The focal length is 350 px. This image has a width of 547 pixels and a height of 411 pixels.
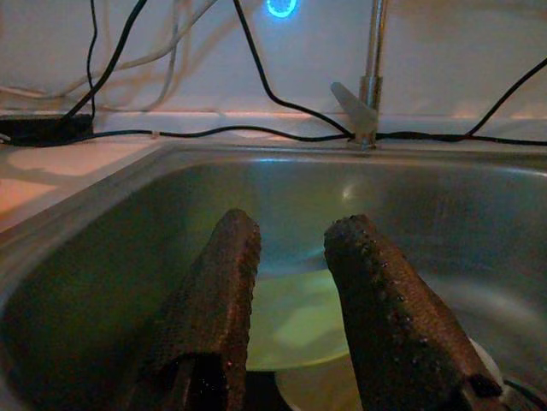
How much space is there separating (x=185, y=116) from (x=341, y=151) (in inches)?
9.10

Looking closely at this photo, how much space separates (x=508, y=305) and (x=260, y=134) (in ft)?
1.217

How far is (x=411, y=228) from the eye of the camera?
420mm

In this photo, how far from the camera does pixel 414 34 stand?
43.2 cm

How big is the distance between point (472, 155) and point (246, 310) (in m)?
0.421

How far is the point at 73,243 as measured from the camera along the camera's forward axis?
228mm

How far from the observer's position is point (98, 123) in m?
0.497

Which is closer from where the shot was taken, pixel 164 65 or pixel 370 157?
pixel 370 157

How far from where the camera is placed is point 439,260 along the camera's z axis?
423mm

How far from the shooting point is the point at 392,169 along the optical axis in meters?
0.406

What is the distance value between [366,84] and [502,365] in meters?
0.341

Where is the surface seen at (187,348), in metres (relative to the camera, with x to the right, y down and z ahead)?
(-0.015, 0.025, 0.058)

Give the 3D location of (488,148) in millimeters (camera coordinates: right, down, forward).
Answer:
(273, -66, 434)

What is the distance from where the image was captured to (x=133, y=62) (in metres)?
0.462

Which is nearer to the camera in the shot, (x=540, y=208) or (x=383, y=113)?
(x=540, y=208)

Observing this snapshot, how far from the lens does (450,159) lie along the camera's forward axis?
399mm

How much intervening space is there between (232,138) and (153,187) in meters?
0.177

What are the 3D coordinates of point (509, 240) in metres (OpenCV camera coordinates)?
(0.268, 0.045, 0.387)

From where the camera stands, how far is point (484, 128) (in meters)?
0.460

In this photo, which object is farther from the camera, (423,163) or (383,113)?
(383,113)

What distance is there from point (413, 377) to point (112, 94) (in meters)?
0.535
